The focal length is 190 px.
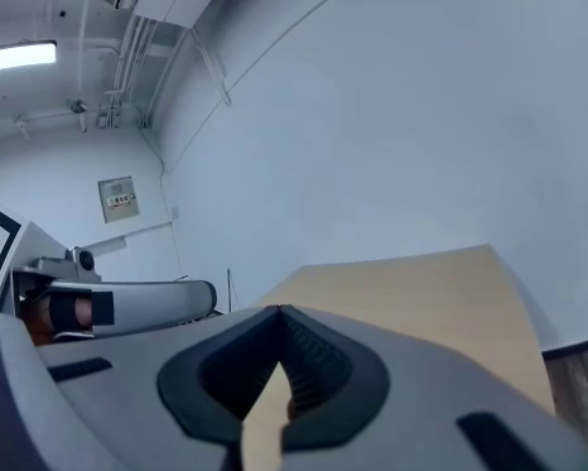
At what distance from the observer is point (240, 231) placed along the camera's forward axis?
5.053 feet

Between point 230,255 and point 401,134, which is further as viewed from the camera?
point 230,255

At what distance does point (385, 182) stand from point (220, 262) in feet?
5.67

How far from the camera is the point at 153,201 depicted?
2.30 m

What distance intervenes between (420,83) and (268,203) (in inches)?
41.40

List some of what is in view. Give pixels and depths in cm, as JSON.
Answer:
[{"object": "table", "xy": [425, 302], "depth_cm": 50.1}]

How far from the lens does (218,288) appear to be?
216.1 centimetres

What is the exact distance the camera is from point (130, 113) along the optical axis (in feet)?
6.08

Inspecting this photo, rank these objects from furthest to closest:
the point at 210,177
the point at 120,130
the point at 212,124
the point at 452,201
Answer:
the point at 120,130
the point at 210,177
the point at 212,124
the point at 452,201

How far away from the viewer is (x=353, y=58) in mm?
649

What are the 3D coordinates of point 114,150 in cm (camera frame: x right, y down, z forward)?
(-252.2, -114.9, 185.7)

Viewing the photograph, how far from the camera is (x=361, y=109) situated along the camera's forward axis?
730mm

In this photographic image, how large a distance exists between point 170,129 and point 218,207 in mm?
1362

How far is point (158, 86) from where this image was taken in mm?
1580

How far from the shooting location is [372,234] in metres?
0.90

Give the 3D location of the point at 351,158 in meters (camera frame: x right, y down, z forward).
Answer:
(0.275, -0.357, 0.840)

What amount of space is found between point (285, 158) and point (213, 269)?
63.51 inches

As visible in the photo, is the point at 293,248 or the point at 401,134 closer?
the point at 401,134
